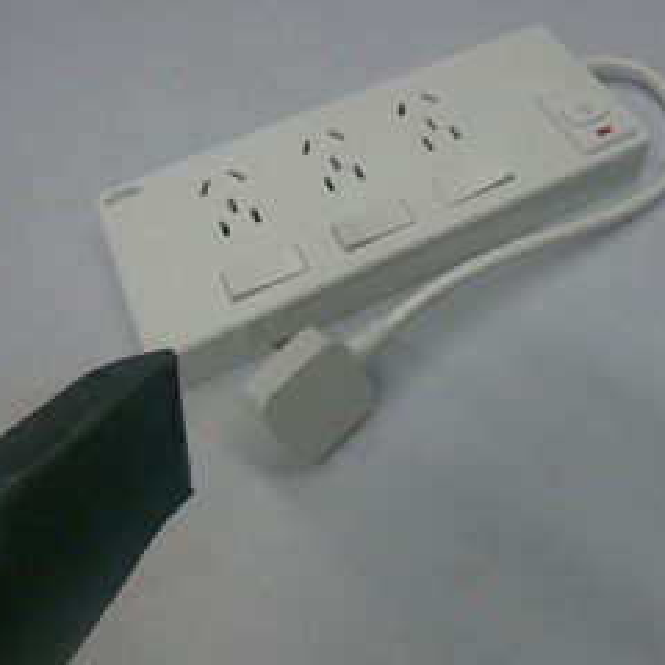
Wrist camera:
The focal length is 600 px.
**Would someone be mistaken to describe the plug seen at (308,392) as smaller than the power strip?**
No.

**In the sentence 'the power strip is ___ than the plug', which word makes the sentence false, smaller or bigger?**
Smaller.

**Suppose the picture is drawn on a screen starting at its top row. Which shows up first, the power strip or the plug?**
The power strip.

